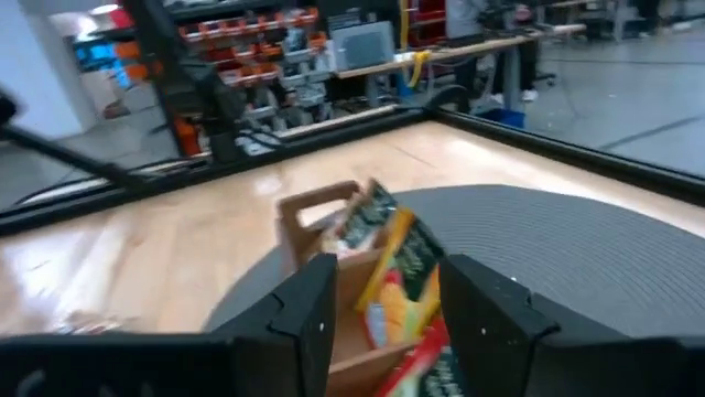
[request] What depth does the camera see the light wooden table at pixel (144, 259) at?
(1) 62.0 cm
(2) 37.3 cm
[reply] 2
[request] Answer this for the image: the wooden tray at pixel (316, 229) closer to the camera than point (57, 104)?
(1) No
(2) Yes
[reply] 2
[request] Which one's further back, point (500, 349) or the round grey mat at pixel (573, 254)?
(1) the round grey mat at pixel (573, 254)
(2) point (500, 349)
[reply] 1
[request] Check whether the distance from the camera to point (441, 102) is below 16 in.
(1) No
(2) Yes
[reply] 1
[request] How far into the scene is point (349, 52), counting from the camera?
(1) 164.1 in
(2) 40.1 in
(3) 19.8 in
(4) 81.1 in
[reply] 4
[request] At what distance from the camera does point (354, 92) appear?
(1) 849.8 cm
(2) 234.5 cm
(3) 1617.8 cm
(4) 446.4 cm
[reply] 2
